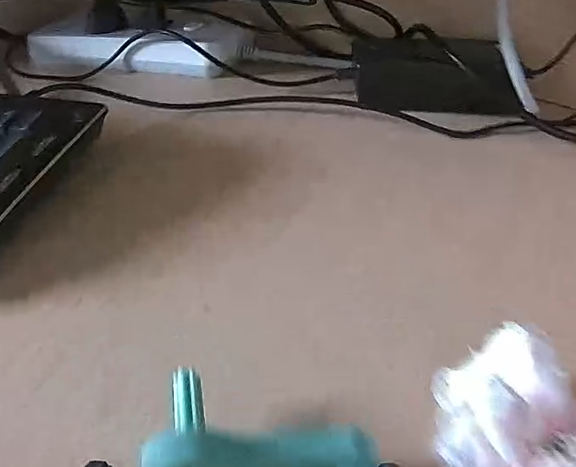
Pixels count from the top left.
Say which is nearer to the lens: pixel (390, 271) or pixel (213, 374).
Pixel (213, 374), it seems.
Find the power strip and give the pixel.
(139, 52)
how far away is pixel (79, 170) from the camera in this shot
It's about 34.5 centimetres away.
